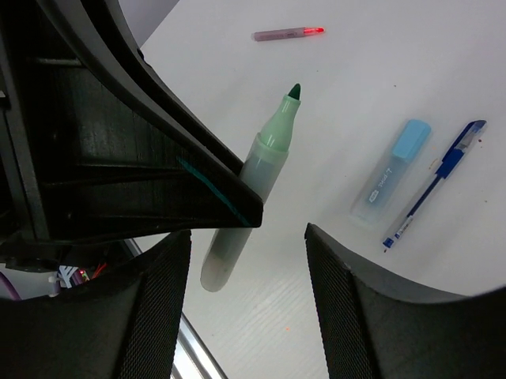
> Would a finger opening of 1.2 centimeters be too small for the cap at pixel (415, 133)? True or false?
true
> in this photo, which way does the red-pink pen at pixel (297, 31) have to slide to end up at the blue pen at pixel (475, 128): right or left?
right
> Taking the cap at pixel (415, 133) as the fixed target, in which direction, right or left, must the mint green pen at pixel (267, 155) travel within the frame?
right
